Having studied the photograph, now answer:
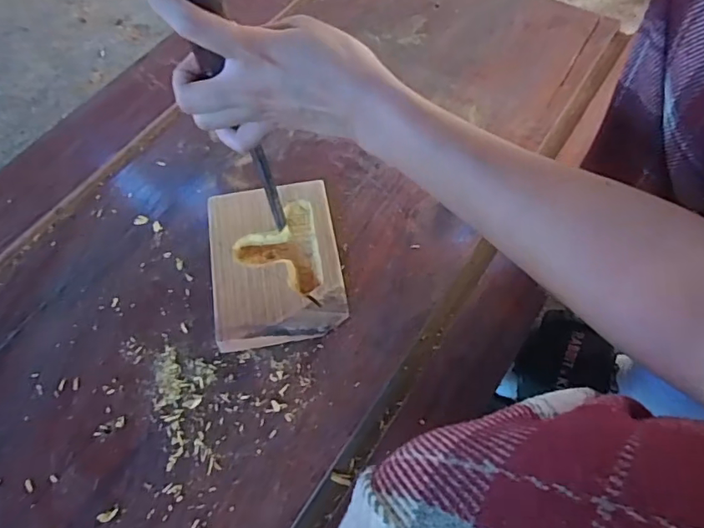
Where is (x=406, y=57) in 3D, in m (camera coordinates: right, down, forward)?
(0.062, -0.236, 0.588)

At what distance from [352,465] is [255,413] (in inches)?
3.25

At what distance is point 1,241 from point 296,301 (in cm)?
30.0

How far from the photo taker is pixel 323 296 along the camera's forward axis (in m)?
0.417

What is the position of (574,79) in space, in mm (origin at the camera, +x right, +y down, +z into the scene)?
(241, -199, 556)

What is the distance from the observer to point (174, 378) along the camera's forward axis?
40.9 cm

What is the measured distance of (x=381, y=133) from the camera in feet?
1.023

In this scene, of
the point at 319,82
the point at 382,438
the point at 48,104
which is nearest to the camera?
the point at 319,82

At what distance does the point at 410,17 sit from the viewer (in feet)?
2.047

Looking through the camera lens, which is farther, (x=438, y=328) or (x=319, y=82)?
(x=438, y=328)

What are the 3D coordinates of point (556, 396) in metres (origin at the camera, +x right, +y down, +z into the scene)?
(0.061, 0.040, 0.154)

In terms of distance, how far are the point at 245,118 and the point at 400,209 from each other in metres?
0.192

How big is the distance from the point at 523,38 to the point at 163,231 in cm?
45.7

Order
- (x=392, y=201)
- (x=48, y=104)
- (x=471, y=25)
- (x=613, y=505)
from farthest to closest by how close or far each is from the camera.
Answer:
(x=48, y=104) > (x=471, y=25) > (x=392, y=201) > (x=613, y=505)

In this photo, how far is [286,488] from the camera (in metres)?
0.363

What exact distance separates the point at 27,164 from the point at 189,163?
171 millimetres

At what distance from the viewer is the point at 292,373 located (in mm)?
408

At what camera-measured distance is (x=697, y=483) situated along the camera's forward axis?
0.308ft

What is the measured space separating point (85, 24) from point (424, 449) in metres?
1.071

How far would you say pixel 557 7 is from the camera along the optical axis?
0.622 m

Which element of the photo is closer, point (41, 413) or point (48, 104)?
point (41, 413)

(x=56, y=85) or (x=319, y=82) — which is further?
(x=56, y=85)

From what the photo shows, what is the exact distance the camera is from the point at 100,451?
0.383 metres
